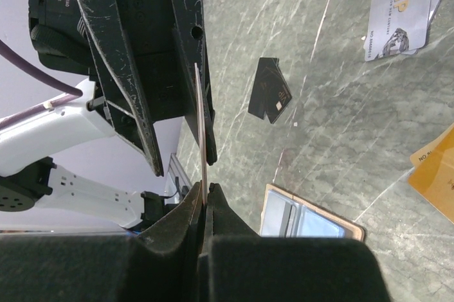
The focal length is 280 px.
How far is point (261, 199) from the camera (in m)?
0.41
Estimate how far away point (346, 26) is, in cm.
29.2
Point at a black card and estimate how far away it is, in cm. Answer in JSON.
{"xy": [271, 96], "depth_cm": 40.7}
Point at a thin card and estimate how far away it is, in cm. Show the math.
Pixel: (399, 16)
Endpoints: (368, 30), (426, 30)
Apparent size = 426 - 368 = 58 px
Physical size: about 5.1 cm
Depth = focal length * physical size / apparent size = 280 * 5.1 / 58 = 24.6 cm
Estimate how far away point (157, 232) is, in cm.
8.0
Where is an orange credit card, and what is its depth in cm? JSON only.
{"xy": [447, 179], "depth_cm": 19.4}
